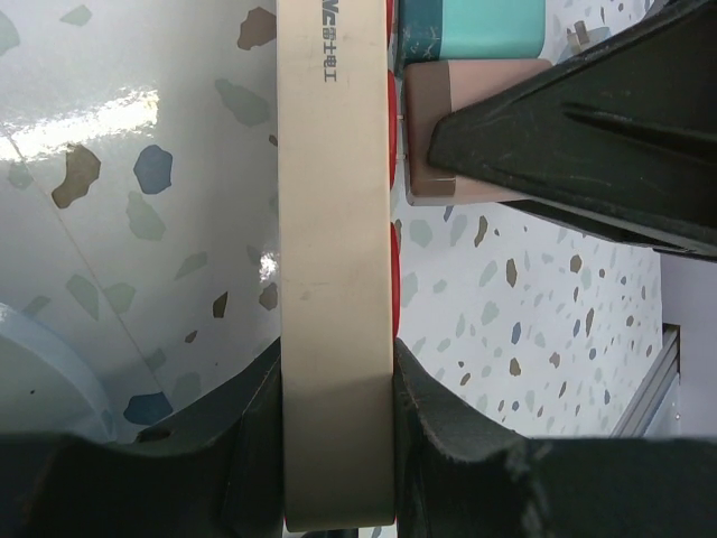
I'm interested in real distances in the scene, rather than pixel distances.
[INFO] point (x=247, y=31) to point (x=102, y=62) straight line: 5.1 cm
[INFO] point (x=171, y=397) to point (x=376, y=518) dist: 8.6 cm
[INFO] depth reading for point (x=658, y=155): 10.8 cm
[INFO] point (x=376, y=518) camera depth: 11.2 cm
